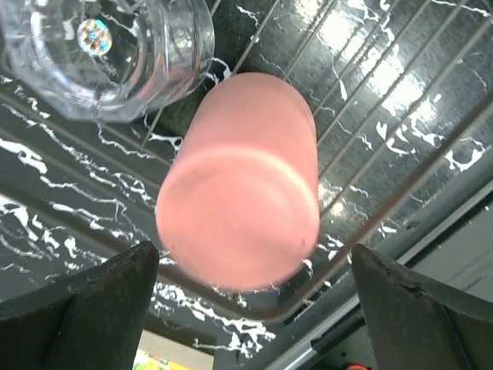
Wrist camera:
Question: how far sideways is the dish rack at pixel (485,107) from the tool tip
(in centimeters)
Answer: 17 cm to the right

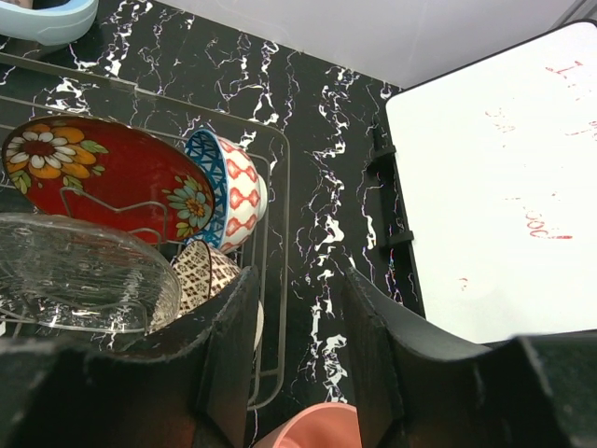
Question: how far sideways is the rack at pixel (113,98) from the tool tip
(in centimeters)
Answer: 23 cm to the left

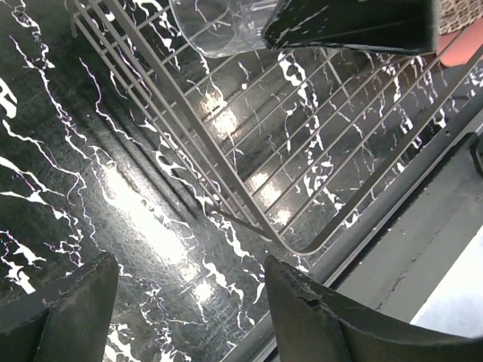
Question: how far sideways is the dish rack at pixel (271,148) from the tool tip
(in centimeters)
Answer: 7 cm to the right

